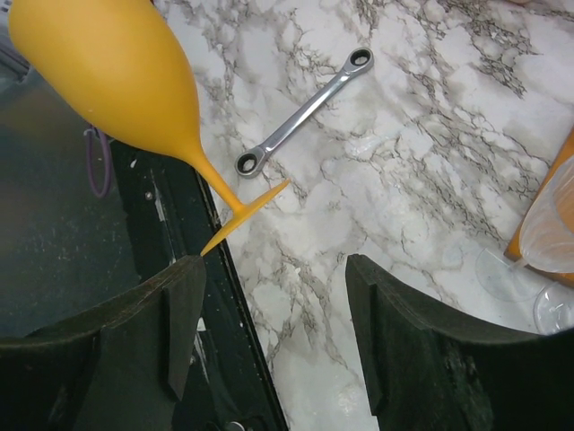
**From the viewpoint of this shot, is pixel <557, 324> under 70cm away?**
Yes

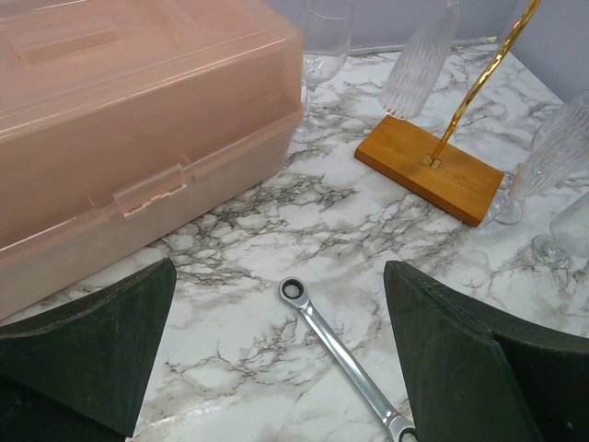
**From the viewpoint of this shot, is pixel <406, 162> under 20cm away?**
No

